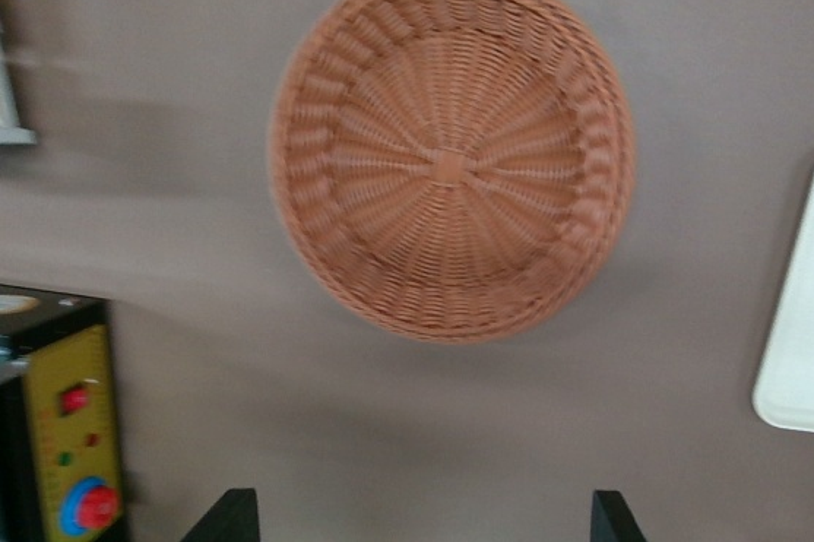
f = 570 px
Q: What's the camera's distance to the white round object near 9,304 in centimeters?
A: 52.9
